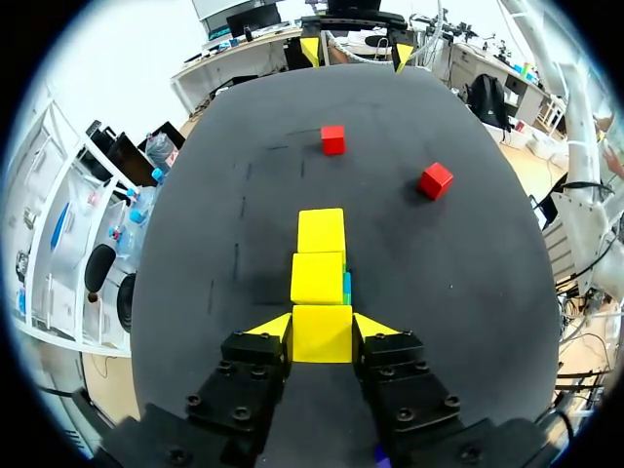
In the real scene, pixel (320, 382) and pixel (240, 86) are separated by 73.4 centimetres, point to point.
Of the two, pixel (240, 86) and pixel (336, 97), the farther is pixel (240, 86).
Relative to the camera, pixel (160, 188) sits at a depth of 91.7 centimetres.
The distance separating pixel (246, 87) and pixel (238, 82) is roughly 230.0 centimetres.
The actual distance between pixel (336, 97) and pixel (160, 188) is close to 114.0 centimetres.
Looking through the camera, pixel (389, 312) is about 18.7 centimetres away.
The distance between the lens and pixel (246, 87) is 45.8 centimetres.
